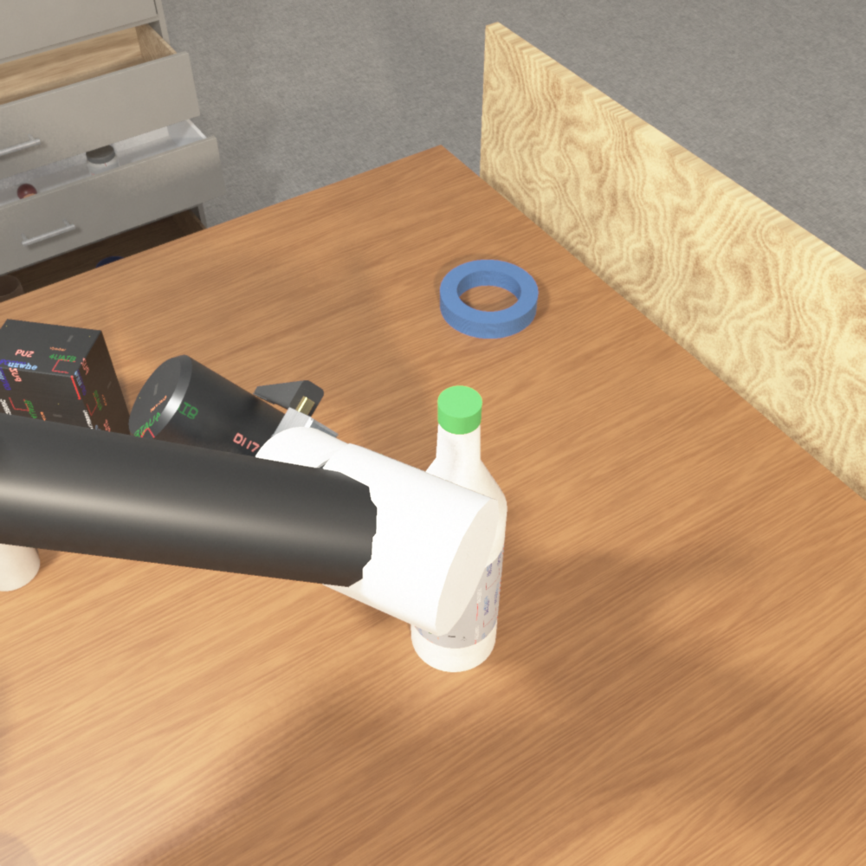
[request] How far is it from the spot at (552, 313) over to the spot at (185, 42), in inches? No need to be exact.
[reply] About 109 inches.
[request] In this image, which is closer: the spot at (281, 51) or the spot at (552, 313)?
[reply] The spot at (552, 313).
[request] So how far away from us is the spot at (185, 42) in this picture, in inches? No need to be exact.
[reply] About 136 inches.
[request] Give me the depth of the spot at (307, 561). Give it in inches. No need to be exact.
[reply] About 21 inches.
